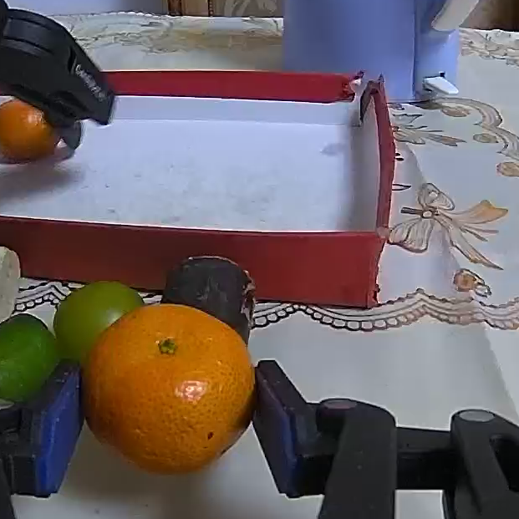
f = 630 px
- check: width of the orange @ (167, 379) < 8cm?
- Yes.
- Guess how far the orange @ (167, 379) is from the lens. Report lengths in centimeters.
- Roughly 12.5cm.
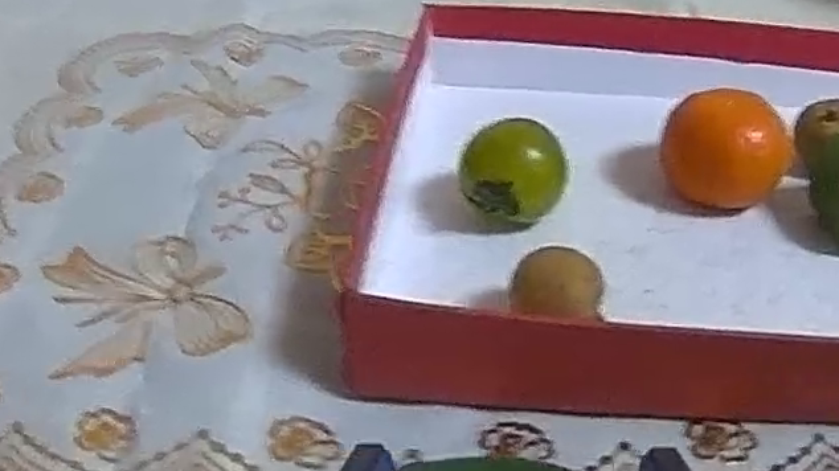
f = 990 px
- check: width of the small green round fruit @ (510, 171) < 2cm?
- No.
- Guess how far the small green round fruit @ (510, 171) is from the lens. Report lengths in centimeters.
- Roughly 30.4cm.
